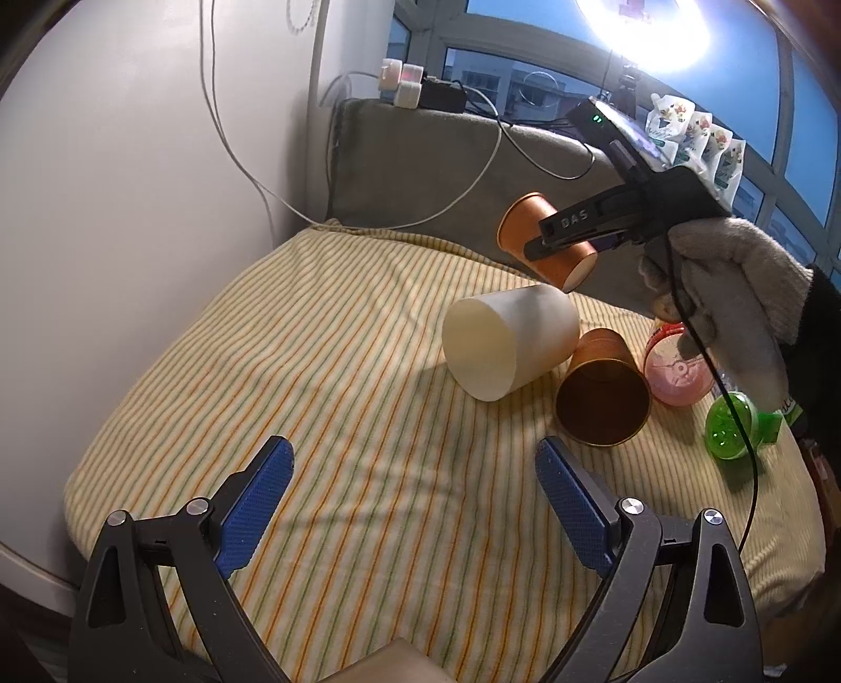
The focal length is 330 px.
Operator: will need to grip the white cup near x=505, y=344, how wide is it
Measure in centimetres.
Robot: Best guess: 6.7cm.
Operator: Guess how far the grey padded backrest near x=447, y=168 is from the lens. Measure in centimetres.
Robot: 39.4cm.
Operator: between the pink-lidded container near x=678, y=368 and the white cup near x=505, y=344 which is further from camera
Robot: The more distant is the pink-lidded container.
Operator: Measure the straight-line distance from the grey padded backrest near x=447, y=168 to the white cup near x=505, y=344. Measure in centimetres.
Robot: roughly 31.5cm
